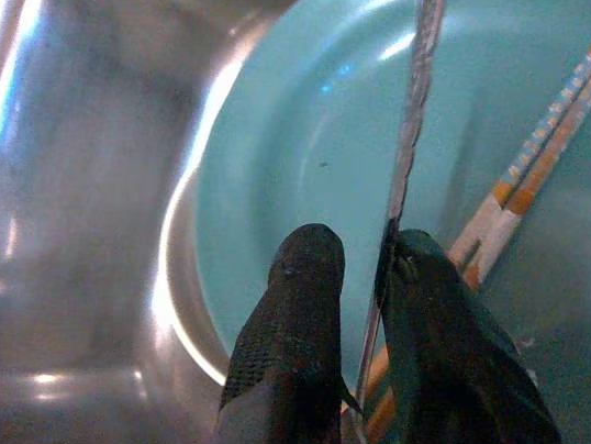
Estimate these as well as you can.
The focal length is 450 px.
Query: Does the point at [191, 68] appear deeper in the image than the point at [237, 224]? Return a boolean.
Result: true
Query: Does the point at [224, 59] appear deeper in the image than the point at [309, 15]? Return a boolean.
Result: true
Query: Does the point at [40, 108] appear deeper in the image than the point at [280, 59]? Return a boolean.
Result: true
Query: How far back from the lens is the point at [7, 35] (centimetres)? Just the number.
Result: 27.3
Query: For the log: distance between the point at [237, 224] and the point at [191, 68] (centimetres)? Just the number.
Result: 16.4
